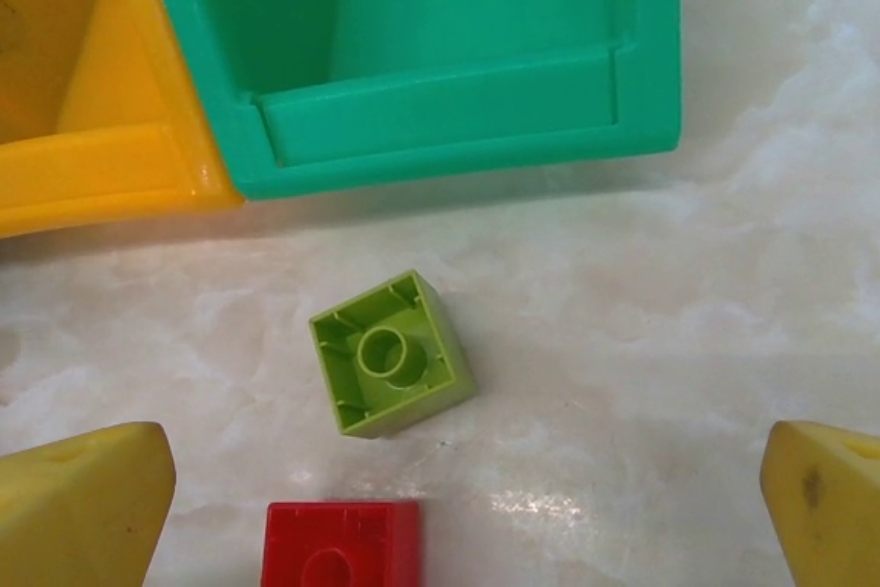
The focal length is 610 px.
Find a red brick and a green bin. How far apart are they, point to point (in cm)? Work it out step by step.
Red brick: at (342, 544), depth ~ 13.8 cm
Green bin: at (436, 143), depth ~ 15.6 cm
Gap across the image ~ 9.7 cm
Depth gap = 15.6 - 13.8 = 1.8 cm
Distance = sqrt(gap across the image**2 + depth gap**2) = sqrt(9.7**2 + 1.8**2) = 9.9 cm
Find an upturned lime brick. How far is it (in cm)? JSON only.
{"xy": [391, 353], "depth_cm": 16.4}
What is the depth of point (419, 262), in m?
0.183
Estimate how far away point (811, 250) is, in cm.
15.6
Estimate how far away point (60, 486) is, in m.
0.070
